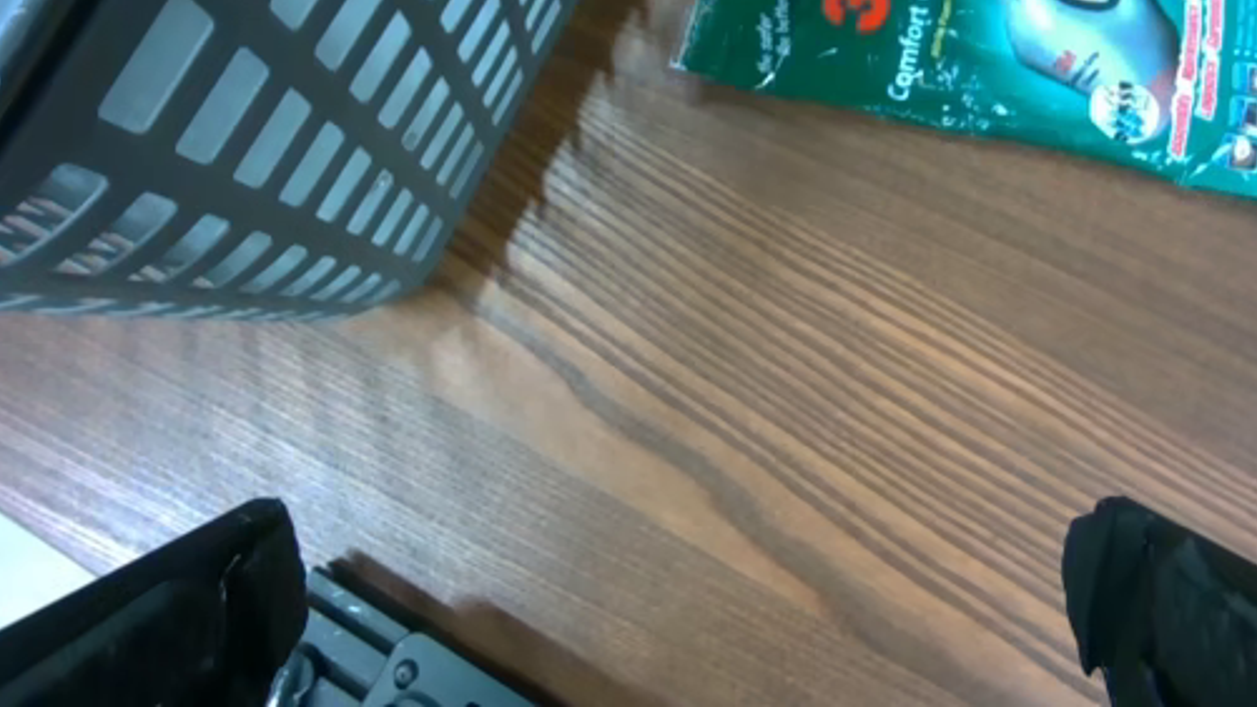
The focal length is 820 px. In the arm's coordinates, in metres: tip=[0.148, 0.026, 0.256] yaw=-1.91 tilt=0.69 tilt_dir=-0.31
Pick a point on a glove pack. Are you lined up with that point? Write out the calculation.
Glove pack: at (1012, 18)
Spot straight below the gripper: (710, 478)
Offset right in the picture ≈ 0.142 m
Offset up in the picture ≈ 0.210 m
Picture right, in the arm's axes = (cos(yaw), sin(yaw)) = (cos(-1.91), sin(-1.91)) = (-0.333, -0.943)
Picture up, in the arm's axes = (-sin(yaw), cos(yaw)) = (0.943, -0.333)
Move = offset right · picture right + offset up · picture up = 0.142 · (-0.333, -0.943) + 0.210 · (0.943, -0.333) = (0.151, -0.204) m
Target = tip + move = (0.148, 0.026) + (0.151, -0.204) = (0.299, -0.178) m
Length of the move = √(0.151² + (-0.204)²) = 0.254 m
Lined up (within 0.02 m)? 0.254 ≥ 0.02, so no
